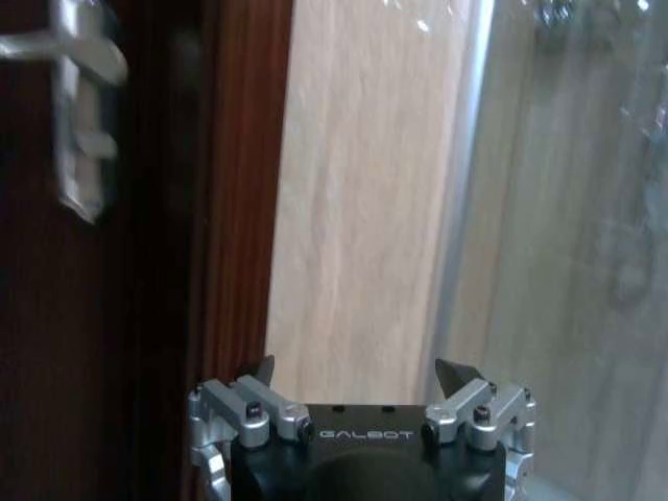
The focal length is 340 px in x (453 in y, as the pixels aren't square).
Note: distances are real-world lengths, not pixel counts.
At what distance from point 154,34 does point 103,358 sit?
0.772 feet

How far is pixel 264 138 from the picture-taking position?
0.984ft

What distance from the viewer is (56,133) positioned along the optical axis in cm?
27.6

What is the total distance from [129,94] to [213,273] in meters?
0.146

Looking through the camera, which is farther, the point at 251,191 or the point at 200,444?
the point at 251,191

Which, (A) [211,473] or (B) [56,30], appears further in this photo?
(B) [56,30]

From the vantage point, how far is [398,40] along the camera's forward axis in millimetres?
500

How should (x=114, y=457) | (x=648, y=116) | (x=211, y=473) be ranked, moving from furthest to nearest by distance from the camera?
(x=648, y=116) > (x=114, y=457) > (x=211, y=473)

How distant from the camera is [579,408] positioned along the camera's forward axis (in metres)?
0.638

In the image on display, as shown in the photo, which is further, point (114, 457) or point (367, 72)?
point (367, 72)

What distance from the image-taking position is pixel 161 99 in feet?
1.003

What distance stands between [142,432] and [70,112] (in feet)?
0.772

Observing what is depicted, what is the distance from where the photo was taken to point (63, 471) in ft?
1.059

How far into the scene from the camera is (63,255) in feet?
0.967

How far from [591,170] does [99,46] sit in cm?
74.5

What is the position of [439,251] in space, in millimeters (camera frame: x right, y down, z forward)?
(229, -3, 763)

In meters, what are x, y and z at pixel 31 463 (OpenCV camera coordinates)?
(-0.274, 0.142, 0.304)

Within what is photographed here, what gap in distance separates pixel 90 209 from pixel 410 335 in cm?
59.5

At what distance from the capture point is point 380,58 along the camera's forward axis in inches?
18.53

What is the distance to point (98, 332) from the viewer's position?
1.063 ft

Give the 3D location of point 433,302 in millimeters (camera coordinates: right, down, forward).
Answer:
(219, 84, 776)

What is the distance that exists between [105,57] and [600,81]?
757 mm

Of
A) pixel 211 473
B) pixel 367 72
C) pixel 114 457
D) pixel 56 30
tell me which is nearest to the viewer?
pixel 211 473
